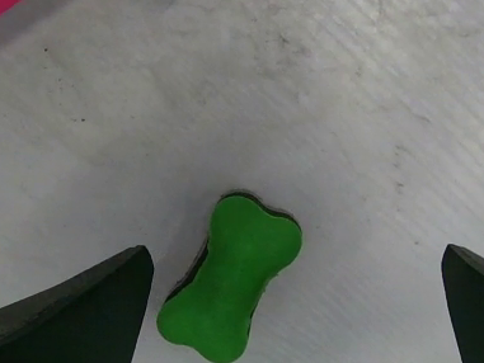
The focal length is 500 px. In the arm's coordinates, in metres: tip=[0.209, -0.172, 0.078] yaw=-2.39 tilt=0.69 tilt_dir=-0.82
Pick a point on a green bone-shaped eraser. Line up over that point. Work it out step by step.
Green bone-shaped eraser: pixel (230, 278)
Where the gripper would land: (298, 206)
Offset right in the picture: about -0.028 m
Offset up in the picture: about -0.027 m
Picture right, in the arm's axes = (cos(yaw), sin(yaw)) = (cos(-2.39), sin(-2.39)) = (-0.731, -0.683)
Picture up, in the arm's axes = (-sin(yaw), cos(yaw)) = (0.683, -0.731)
Move = offset right * picture right + offset up * picture up = -0.028 * (-0.731, -0.683) + (-0.027) * (0.683, -0.731) = (0.002, 0.039) m
New position = tip + move = (0.209, -0.172) + (0.002, 0.039) = (0.211, -0.133) m
Distance to move = sqrt(0.002^2 + 0.039^2) = 0.039 m
Lined up before moving (within 0.02 m)? 0.039 >= 0.02, so no
